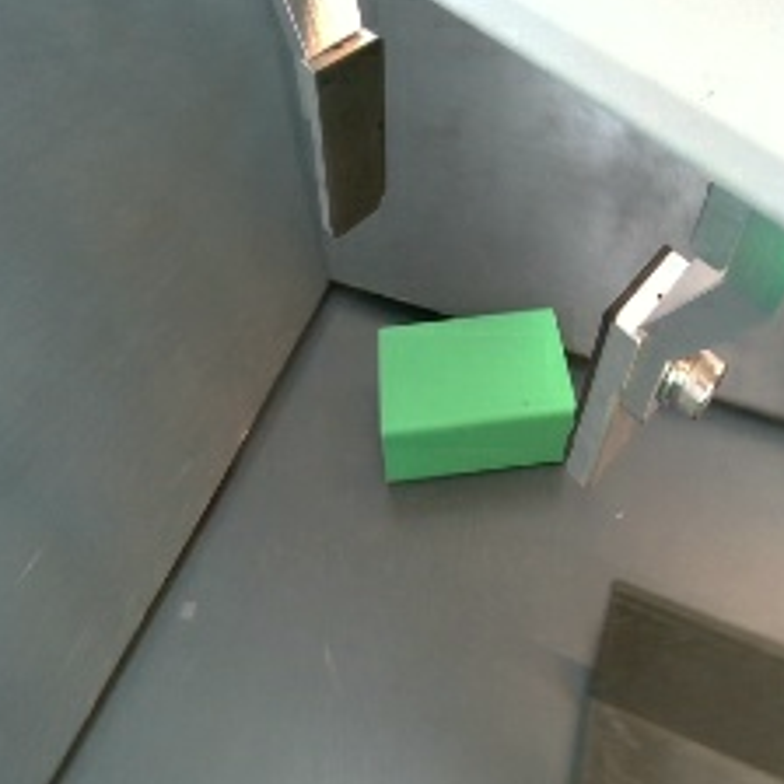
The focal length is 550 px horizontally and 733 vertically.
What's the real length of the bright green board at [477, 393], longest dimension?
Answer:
0.098 m
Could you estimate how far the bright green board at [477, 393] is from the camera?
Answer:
0.286 m
